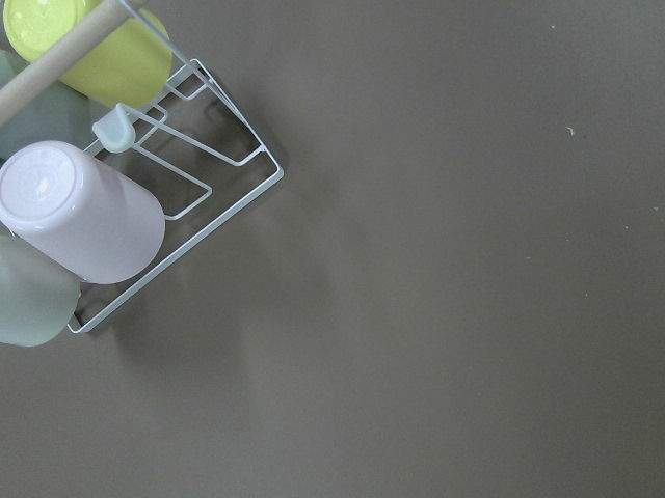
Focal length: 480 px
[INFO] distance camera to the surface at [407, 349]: 37.8 cm
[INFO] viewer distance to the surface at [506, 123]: 38.3 cm
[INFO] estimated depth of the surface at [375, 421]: 37.6 cm
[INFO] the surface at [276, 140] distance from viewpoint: 41.3 cm
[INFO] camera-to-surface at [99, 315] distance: 41.2 cm
